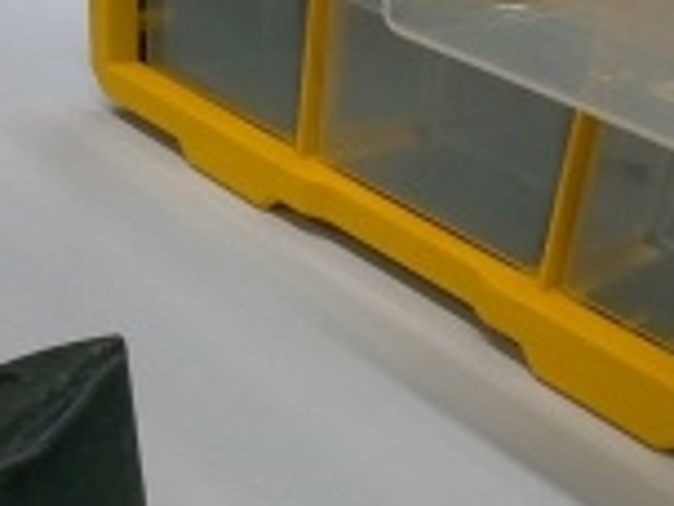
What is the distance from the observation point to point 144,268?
0.348 metres

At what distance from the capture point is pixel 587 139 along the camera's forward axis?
28.2cm

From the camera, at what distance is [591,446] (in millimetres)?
278

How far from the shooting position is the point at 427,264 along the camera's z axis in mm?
338

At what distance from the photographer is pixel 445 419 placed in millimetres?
284

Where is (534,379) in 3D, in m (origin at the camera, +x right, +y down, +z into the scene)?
(0.064, 0.041, 0.307)

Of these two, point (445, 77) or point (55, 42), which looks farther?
point (55, 42)

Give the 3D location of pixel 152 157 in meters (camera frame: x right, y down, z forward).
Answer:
(-0.075, -0.040, 0.434)

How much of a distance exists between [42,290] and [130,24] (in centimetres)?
16.7

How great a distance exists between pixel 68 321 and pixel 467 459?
0.130 metres

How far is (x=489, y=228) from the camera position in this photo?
322mm

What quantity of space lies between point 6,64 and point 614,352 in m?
0.356

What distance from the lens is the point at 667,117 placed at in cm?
20.4

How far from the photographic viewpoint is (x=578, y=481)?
0.860 ft

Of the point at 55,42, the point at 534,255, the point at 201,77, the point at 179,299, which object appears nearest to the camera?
the point at 534,255

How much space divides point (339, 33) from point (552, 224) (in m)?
0.113

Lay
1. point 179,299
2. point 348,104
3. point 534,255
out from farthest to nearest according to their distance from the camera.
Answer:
1. point 348,104
2. point 179,299
3. point 534,255

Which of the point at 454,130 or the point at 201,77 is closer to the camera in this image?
the point at 454,130

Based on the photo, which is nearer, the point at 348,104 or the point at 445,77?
the point at 445,77

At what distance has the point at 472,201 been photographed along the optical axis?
1.071 feet

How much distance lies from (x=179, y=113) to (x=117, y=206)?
0.057 meters

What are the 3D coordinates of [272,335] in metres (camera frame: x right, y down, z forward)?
(-0.019, 0.027, 0.317)

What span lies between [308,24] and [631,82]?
6.87 inches
